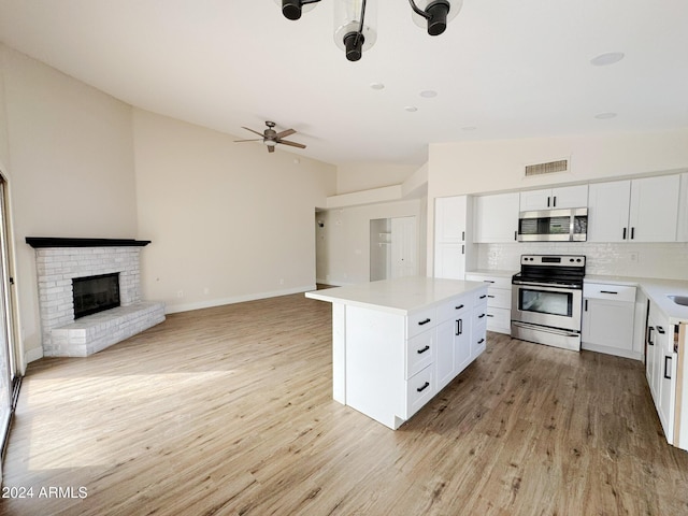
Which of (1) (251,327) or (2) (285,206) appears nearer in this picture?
(1) (251,327)

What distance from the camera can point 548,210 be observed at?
13.1ft

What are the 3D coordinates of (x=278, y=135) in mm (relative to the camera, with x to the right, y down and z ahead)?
(-1040, -1950, 4691)

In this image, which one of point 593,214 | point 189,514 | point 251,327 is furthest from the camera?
point 251,327

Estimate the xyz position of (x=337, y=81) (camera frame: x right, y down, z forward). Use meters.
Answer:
(-0.07, -1.86, 3.08)

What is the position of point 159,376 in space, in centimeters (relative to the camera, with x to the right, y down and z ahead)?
(-186, 120, 296)

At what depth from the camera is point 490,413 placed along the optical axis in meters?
2.32

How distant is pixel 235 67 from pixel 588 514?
171 inches

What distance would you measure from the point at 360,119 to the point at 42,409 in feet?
14.8

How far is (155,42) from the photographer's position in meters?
2.81

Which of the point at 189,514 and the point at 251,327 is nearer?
the point at 189,514

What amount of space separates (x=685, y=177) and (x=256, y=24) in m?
4.58

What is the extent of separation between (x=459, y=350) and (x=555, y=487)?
1224 millimetres

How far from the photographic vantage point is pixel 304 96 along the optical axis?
3.57 meters

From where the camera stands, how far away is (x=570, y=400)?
2.51 m

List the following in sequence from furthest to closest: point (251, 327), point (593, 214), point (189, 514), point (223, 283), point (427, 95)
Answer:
point (223, 283), point (251, 327), point (593, 214), point (427, 95), point (189, 514)

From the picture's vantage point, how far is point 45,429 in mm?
2129

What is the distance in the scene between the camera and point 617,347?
343 centimetres

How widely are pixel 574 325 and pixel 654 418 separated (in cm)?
149

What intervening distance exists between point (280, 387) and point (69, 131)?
4458mm

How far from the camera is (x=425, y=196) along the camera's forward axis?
22.5 feet

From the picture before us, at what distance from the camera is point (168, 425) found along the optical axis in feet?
7.17

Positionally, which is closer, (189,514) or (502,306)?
(189,514)
